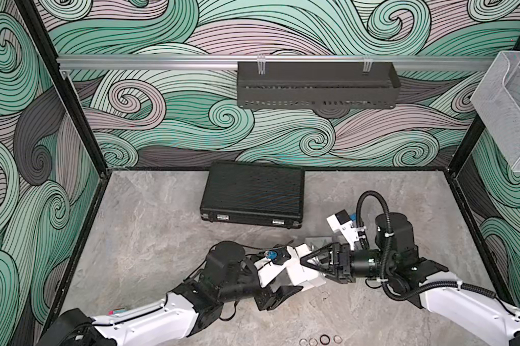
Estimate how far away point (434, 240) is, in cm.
105.3
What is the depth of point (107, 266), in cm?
99.8
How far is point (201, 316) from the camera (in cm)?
62.0
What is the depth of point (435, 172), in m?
1.237
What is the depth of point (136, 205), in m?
1.134
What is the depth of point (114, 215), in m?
1.120
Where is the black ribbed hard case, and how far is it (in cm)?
(249, 199), 112.5 cm
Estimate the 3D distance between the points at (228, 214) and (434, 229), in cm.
60.7
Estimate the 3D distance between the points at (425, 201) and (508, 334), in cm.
74.0
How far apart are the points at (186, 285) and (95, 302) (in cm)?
40.4
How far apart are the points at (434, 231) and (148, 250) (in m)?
0.829
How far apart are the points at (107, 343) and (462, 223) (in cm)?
101.6
